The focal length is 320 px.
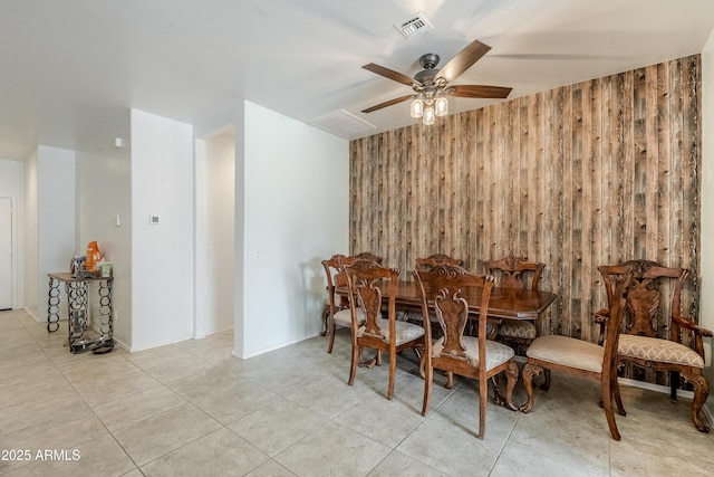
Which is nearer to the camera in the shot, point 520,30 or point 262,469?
point 262,469

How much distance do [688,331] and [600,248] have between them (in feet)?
2.82

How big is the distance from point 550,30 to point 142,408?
4.02m

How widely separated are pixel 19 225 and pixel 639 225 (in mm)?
9024

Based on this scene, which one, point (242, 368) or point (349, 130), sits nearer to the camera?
point (242, 368)

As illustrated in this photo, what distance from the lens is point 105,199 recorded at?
4.12 meters

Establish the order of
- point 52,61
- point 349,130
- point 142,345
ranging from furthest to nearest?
1. point 349,130
2. point 142,345
3. point 52,61

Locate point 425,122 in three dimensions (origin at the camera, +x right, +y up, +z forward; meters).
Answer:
(0.54, 0.92, 2.50)

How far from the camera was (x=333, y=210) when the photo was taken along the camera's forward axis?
4539 millimetres

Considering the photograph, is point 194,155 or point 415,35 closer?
point 415,35

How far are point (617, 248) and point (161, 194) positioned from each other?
4.80 m

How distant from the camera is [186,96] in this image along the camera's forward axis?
127 inches

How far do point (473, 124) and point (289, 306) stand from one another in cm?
306

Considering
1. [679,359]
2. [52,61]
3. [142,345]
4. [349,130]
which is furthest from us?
[349,130]

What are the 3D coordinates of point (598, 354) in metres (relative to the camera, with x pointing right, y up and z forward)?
(1.60, -0.77, 2.10)

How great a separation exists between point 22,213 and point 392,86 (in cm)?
694

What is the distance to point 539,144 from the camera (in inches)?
128

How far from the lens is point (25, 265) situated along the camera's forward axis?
18.3 ft

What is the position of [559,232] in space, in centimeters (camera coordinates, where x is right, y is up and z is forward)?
(200, 6, 312)

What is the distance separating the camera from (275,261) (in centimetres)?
370

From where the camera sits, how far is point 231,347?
3.67 meters

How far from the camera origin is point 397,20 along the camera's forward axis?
6.89 feet

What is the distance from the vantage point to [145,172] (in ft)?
11.9
